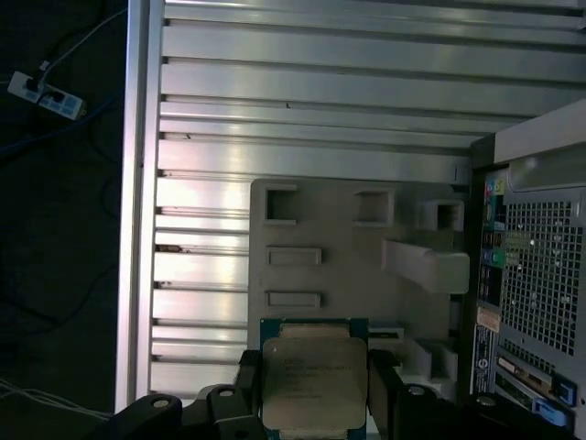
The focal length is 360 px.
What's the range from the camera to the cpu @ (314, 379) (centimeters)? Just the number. 15
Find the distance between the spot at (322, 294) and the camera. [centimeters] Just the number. 38
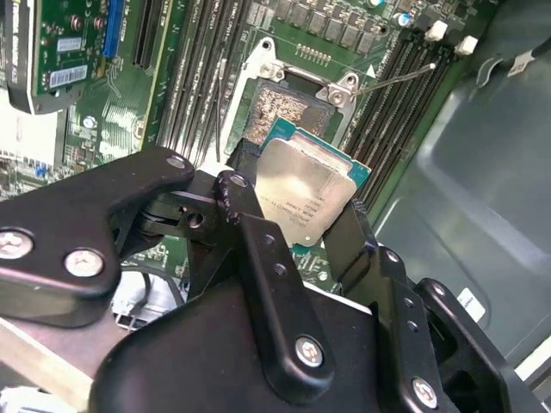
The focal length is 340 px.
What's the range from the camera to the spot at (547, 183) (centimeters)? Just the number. 14
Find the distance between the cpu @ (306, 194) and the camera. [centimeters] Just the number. 14
